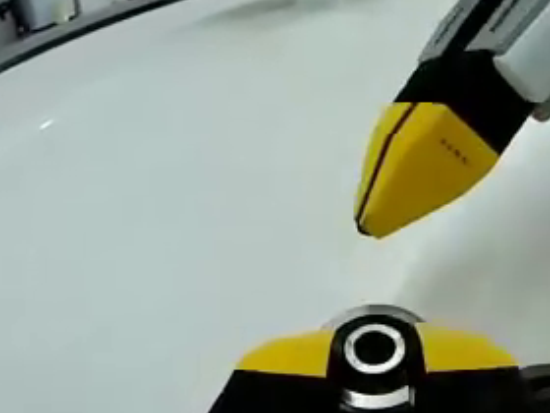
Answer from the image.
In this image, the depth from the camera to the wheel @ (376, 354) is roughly 13cm.
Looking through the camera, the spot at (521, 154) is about 22cm away.
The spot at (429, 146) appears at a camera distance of 11cm.
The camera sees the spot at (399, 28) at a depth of 49cm.
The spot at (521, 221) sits 18cm from the camera.
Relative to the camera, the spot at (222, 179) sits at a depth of 26cm.
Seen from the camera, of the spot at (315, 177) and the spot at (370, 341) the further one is the spot at (315, 177).
